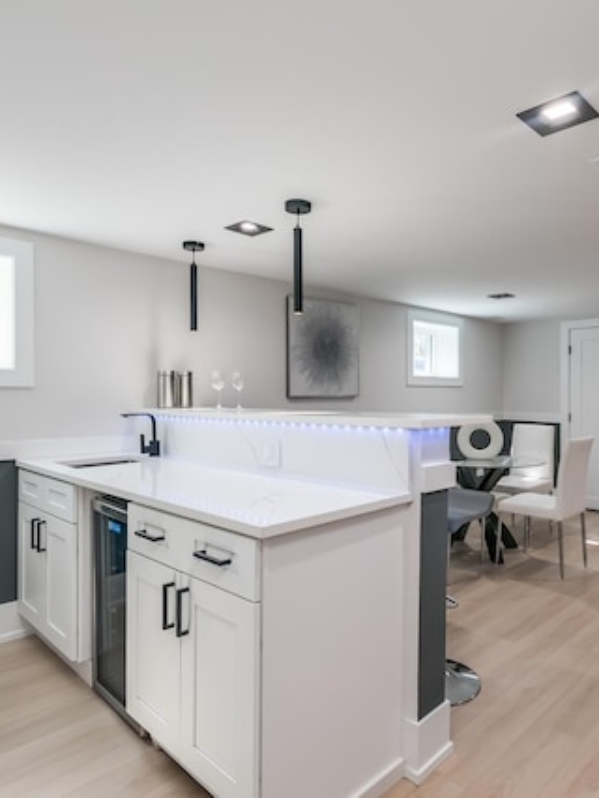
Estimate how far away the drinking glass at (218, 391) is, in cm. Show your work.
Opposite edges: (220, 371), (216, 408)
Physical span ≈ 25.8 cm
Span in pixels = √((220 − 216)² + (408 − 371)²) = 37 px
Focal length ≈ 550 px
Distance = focal length × physical span / span in pixels = 550 × 25.8 / 37 = 383.5 cm
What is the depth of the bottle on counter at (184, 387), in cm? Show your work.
Opposite edges: (184, 370), (184, 408)
Physical span ≈ 24.7 cm
Span in pixels = 408 − 370 = 38 px
Distance = focal length × physical span / span in pixels = 550 × 24.7 / 38 = 357.5 cm
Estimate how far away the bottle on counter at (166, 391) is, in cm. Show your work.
Opposite edges: (166, 370), (166, 408)
Physical span ≈ 25.0 cm
Span in pixels = 408 − 370 = 38 px
Distance = focal length × physical span / span in pixels = 550 × 25.0 / 38 = 361.8 cm
